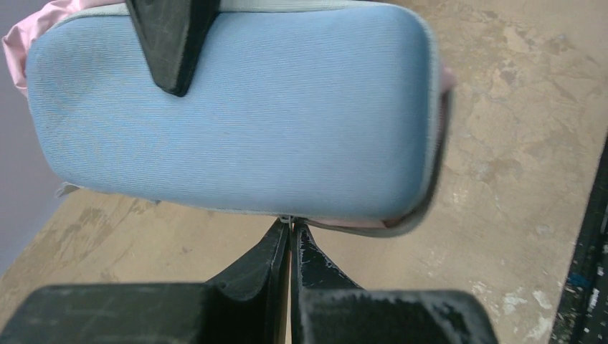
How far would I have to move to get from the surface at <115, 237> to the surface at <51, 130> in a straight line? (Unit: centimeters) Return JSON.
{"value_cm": 38.9}
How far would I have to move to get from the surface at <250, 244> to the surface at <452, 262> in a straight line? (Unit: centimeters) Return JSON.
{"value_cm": 21.9}
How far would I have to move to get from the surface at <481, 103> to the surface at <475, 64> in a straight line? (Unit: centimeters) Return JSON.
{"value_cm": 6.3}
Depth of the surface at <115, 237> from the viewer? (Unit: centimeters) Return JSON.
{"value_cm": 46.4}
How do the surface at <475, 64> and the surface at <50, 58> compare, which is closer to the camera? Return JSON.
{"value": "surface at <50, 58>"}
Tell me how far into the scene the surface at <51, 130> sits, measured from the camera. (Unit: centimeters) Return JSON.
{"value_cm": 13.8}
